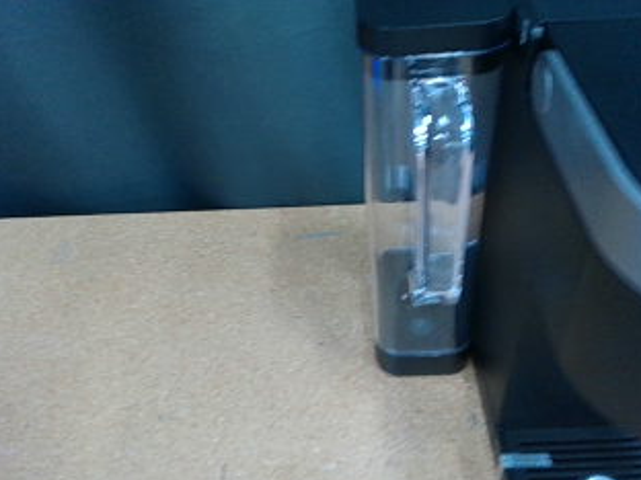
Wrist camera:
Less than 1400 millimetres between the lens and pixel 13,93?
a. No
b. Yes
b
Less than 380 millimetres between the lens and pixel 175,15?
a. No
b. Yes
a
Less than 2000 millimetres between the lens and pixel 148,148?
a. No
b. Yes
b
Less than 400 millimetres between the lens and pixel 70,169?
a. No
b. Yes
a
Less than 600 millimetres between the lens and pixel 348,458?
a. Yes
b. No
a
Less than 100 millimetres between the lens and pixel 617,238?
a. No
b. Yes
a
